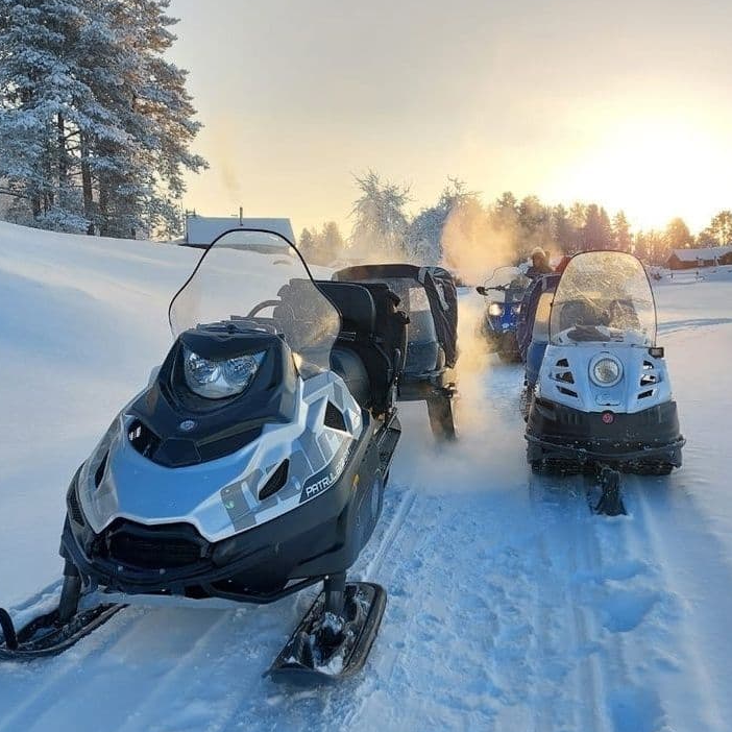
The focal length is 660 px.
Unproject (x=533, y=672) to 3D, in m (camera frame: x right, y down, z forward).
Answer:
(0.72, 1.31, 2.84)

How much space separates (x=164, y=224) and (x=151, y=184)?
6.33 feet

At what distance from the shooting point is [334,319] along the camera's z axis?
425cm

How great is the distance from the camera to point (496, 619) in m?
3.26

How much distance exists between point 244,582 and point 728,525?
314cm

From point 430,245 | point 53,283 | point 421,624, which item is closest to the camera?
point 421,624

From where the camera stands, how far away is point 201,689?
2.75 m

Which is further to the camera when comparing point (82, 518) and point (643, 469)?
point (643, 469)

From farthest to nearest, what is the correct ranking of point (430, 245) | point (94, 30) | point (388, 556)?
point (430, 245) → point (94, 30) → point (388, 556)

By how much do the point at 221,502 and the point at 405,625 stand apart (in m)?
1.23

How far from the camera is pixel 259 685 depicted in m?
2.78

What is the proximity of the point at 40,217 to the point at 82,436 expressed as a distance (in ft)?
69.9

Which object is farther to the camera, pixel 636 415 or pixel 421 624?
pixel 636 415

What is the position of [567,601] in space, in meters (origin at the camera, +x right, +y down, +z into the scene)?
(1.05, 1.22, 3.42)

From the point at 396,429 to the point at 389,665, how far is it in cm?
218

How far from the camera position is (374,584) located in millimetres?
3365

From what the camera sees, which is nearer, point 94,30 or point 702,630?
point 702,630

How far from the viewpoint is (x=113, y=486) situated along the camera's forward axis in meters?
2.69

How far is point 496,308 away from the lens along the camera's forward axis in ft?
39.7

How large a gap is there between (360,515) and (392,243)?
58401mm

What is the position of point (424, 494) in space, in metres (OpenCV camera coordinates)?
(0.46, 0.99, 5.12)

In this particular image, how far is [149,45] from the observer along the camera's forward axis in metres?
28.2

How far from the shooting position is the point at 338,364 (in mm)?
4441
